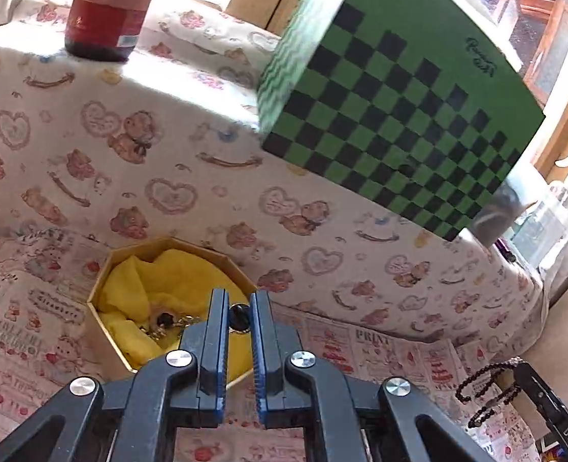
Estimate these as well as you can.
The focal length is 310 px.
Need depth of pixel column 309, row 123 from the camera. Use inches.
6.2 inches

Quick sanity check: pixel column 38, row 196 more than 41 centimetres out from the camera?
no

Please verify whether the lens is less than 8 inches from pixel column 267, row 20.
no

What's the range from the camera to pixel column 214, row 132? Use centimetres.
17.9 centimetres

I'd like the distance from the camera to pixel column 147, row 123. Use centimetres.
16.9 centimetres

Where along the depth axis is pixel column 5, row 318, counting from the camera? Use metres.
0.136 metres

